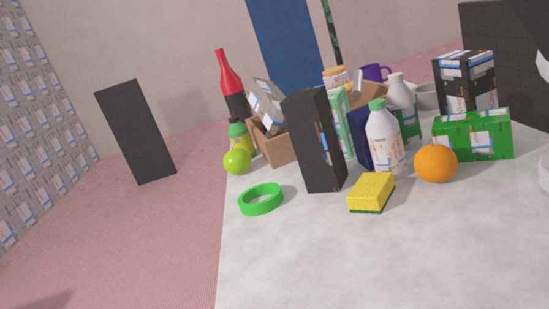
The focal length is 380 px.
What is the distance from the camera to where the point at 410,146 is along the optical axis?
821 mm

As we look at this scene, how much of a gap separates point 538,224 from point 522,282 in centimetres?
11.6

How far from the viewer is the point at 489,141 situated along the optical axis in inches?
26.55

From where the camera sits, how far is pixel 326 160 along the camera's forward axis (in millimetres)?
733

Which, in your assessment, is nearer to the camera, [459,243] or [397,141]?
[459,243]

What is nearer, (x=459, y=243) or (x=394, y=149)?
(x=459, y=243)

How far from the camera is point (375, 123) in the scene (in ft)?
2.287

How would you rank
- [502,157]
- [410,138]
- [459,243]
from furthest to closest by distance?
1. [410,138]
2. [502,157]
3. [459,243]

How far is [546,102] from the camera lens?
1.097 metres

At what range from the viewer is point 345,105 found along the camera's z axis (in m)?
0.886

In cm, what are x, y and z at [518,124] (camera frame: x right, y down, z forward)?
(50.2, -6.1, 78.2)

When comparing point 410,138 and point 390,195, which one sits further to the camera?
point 410,138

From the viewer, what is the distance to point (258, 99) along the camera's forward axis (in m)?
1.064

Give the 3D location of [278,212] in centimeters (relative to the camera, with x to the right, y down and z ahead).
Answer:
(0.8, 11.5, 75.5)

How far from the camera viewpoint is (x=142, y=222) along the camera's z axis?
96.21 inches

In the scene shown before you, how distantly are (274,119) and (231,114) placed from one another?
386 millimetres

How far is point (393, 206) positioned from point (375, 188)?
4.2 centimetres

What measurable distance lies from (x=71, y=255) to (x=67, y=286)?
1.251 feet

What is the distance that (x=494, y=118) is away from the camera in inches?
26.46

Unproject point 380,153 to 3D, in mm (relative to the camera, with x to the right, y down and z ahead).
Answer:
(199, -2, 713)

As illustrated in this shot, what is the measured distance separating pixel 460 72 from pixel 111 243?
7.142 feet

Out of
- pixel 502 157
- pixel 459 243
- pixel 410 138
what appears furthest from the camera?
pixel 410 138

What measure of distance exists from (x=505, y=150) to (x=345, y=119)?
325mm
